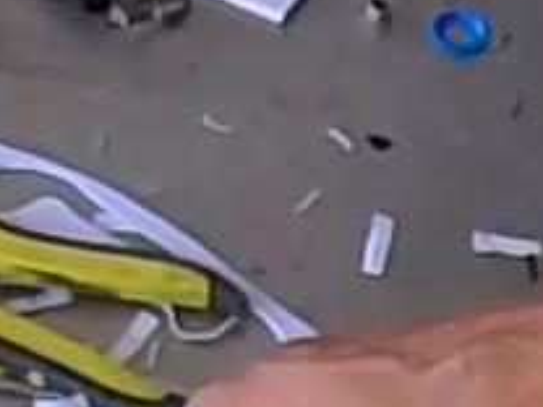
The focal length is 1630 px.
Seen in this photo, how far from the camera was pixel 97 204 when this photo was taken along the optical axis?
1.930 ft

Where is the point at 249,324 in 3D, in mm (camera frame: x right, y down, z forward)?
(-8, 42, 567)

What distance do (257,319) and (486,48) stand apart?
160 mm

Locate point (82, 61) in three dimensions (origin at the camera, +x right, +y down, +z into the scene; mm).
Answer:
(-74, -55, 632)

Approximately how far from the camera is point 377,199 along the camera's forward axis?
23.72 inches

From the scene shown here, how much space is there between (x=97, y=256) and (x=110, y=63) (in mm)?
100

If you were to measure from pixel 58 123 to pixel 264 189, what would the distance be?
8.4 centimetres

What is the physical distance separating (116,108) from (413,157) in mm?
114

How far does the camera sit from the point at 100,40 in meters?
0.637

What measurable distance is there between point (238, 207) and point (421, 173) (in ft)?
0.233

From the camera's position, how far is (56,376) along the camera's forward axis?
534 mm

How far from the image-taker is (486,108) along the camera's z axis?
24.93 inches

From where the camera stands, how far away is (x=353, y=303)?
58.2 centimetres

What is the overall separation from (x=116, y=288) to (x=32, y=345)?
0.038 metres

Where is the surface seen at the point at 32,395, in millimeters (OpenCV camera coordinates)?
(-79, 63, 540)

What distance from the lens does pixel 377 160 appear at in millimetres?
614

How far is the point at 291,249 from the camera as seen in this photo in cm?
58.9

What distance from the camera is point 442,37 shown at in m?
0.650
